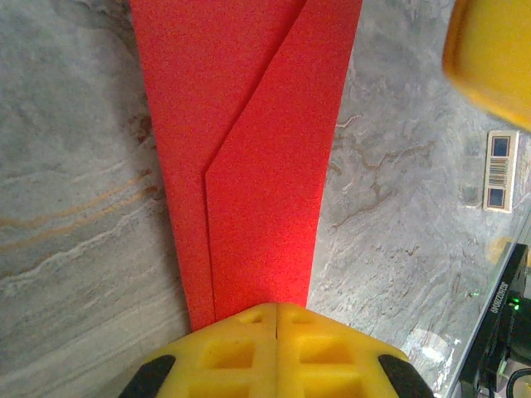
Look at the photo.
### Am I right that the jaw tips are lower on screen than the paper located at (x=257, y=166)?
Yes.

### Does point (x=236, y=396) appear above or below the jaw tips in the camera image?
Below.

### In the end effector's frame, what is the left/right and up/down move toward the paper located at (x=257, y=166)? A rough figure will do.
0.00 m to the left, 0.04 m up.

